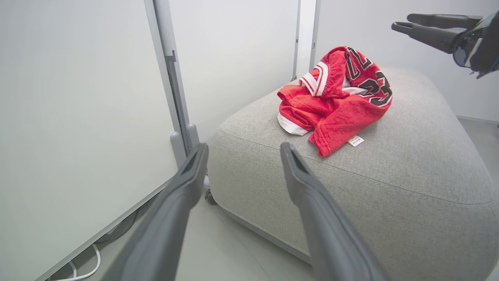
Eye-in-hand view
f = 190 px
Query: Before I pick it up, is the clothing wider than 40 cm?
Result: Nope.
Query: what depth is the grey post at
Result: 62.1 cm.
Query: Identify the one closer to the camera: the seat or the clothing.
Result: The seat.
